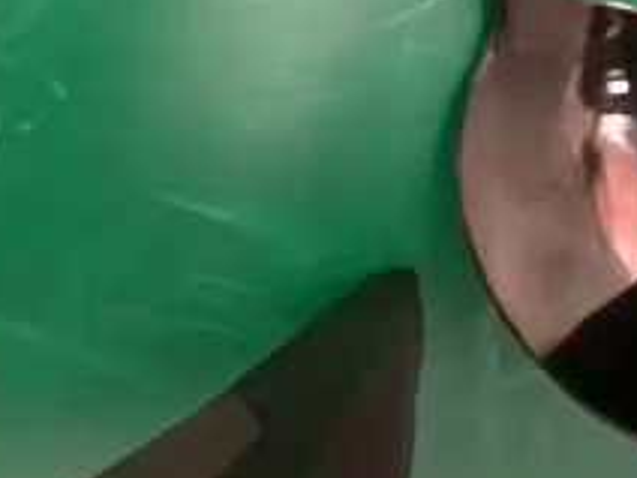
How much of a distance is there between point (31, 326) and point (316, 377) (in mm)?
35

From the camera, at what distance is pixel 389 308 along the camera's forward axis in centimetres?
9.2

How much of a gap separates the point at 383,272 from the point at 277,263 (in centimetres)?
1.1

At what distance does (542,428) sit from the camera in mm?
119

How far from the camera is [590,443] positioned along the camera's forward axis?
0.398 ft

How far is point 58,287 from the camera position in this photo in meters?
0.098

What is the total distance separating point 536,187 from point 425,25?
22 millimetres

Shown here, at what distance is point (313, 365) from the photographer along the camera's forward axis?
7.9 cm

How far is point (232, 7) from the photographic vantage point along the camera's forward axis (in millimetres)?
95

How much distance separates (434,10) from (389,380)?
0.040 m

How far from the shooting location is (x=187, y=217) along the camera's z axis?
10.0cm

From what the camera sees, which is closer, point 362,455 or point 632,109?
point 362,455

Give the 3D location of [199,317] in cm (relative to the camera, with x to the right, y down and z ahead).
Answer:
(-1.2, 0.8, 10.3)

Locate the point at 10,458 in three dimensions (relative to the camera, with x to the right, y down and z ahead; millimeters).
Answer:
(-30, 21, 102)

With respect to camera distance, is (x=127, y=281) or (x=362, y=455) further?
(x=127, y=281)

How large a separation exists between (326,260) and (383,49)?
0.023 meters

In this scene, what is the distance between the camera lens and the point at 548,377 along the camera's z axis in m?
0.110

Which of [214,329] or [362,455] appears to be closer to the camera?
[362,455]

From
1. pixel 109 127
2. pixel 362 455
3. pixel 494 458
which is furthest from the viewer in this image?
pixel 494 458

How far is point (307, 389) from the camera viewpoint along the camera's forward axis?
0.075 metres

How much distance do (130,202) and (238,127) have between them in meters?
0.013

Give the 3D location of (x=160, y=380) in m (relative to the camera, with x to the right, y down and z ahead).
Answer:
(-0.016, 0.014, 0.104)

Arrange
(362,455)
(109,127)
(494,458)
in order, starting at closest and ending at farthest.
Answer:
(362,455) → (109,127) → (494,458)
